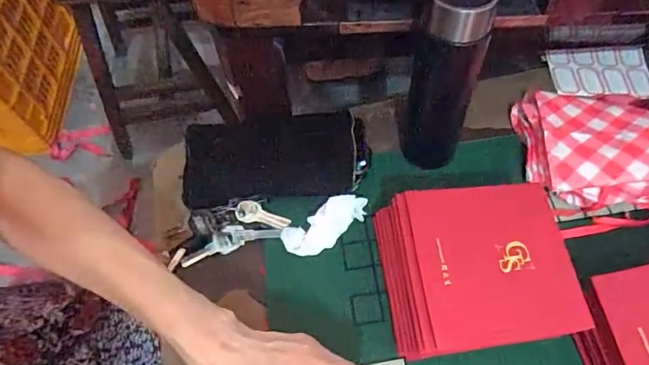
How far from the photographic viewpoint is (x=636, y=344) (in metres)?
0.338

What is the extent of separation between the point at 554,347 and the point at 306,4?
396 mm

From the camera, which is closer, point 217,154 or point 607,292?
point 607,292

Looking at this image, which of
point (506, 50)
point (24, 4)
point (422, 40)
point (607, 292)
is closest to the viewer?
point (607, 292)

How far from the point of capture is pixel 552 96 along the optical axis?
0.516 meters

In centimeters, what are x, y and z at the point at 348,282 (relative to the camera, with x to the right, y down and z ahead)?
(2.6, 10.3, 44.8)

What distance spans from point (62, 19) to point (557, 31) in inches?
43.08

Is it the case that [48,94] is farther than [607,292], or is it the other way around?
[48,94]

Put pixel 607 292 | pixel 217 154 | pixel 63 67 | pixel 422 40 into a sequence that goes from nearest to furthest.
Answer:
pixel 607 292
pixel 422 40
pixel 217 154
pixel 63 67

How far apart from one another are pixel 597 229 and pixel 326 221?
0.979 ft

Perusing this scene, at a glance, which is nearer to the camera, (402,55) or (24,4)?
(402,55)

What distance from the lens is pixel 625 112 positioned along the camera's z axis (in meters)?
0.483

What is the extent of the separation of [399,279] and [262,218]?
0.521ft

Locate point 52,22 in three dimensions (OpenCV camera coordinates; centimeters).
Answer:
(-62.9, -37.2, 108.7)

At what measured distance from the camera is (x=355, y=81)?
1.585 ft

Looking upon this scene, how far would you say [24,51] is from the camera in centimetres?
111.4

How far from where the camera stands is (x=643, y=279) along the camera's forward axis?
0.350 metres

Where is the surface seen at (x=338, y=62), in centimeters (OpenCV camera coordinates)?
(1.6, -12.6, 46.6)

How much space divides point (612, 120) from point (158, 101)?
86.7cm

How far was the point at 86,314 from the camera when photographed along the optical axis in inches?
19.97

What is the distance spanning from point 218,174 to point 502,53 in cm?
39.0

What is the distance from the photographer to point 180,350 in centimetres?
33.4

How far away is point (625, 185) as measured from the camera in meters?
0.435
